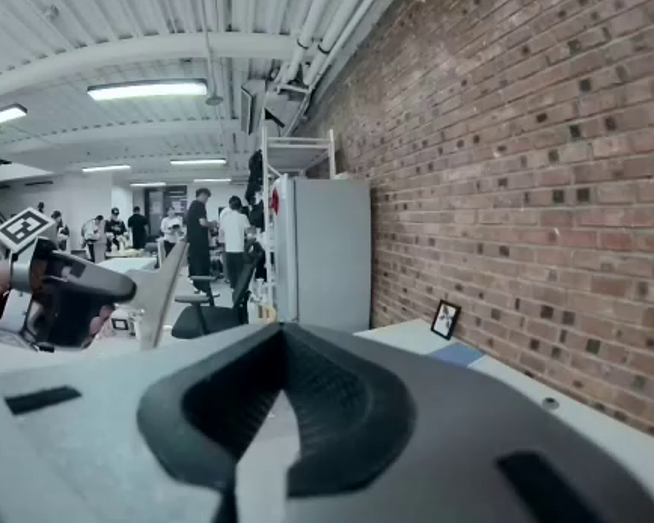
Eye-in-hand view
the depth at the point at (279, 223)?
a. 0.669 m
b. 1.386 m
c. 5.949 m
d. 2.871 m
b
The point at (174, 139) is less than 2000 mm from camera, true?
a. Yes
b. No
b
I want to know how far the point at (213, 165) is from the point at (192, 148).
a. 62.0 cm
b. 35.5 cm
a
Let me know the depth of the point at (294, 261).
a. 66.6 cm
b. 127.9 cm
b
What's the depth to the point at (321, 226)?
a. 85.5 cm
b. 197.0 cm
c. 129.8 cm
c
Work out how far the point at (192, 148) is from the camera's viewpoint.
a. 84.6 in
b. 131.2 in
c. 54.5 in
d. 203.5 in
b
